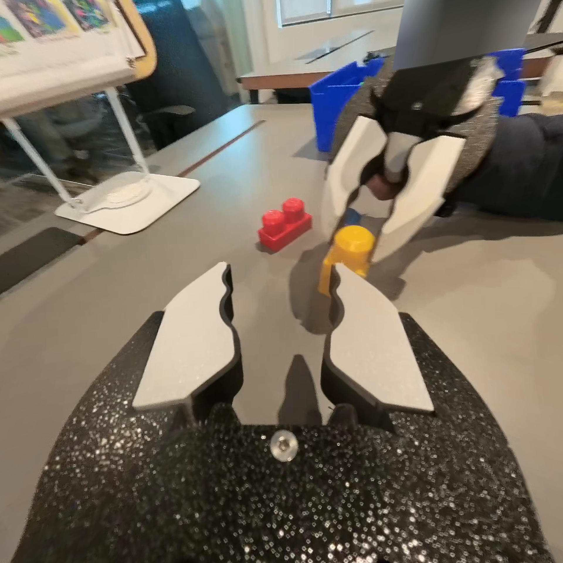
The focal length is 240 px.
### Who's farther from the camera here, the surface at x=114, y=62 or the surface at x=50, y=202?
The surface at x=50, y=202

### Which object has the greater depth, the surface at x=189, y=10 or the surface at x=207, y=79?
The surface at x=189, y=10

### farther from camera: the surface at x=65, y=45 or the surface at x=3, y=488?
The surface at x=65, y=45

### From the camera, how far is the surface at x=267, y=354?
198 millimeters

